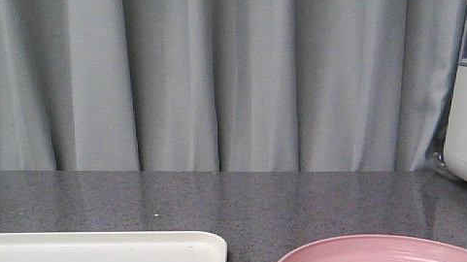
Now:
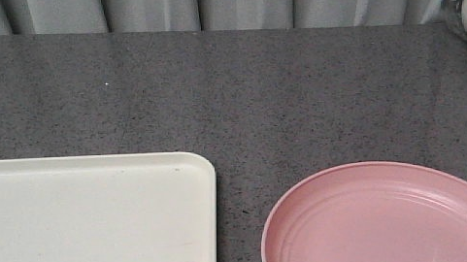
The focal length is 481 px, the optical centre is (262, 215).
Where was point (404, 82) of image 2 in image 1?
[398, 202]
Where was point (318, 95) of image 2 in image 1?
[322, 207]
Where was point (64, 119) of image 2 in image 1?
[92, 217]
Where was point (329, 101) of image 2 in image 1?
[332, 211]
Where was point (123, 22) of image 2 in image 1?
[154, 166]
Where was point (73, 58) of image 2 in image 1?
[106, 184]
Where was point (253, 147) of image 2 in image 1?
[262, 235]
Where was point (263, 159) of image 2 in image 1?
[271, 243]
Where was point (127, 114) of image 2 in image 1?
[149, 215]
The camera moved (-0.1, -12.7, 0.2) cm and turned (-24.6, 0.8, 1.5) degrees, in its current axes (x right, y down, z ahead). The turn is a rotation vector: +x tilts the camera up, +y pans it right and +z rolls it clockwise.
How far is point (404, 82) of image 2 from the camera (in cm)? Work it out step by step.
Match in image 1: (398, 202)
Lens distortion: small
With the camera's turn undone = (398, 202) rotated by (24.6, -0.8, -1.5) degrees = (403, -25)
Parallax in y = -25 − 82 = -107 px
Pixels from centre = -25 − 215 = -240 px
Depth = (focal length × move down − pixels from centre × move ahead) / parallax = (481 × (-12.7) − (-240) × 0.2) / (-107) = (-6108.7 − (-48)) / (-107) = -6060.7 / (-107) = 56.6 cm
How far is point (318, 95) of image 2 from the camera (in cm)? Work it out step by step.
Match in image 1: (322, 207)
Lens distortion: small
With the camera's turn undone = (322, 207) rotated by (24.6, -0.8, -1.5) degrees = (318, -16)
Parallax in y = -16 − 95 = -111 px
Pixels from centre = -16 − 215 = -231 px
Depth = (focal length × move down − pixels from centre × move ahead) / parallax = (481 × (-12.7) − (-231) × 0.2) / (-111) = (-6108.7 − (-46.2)) / (-111) = -6062.5 / (-111) = 54.6 cm
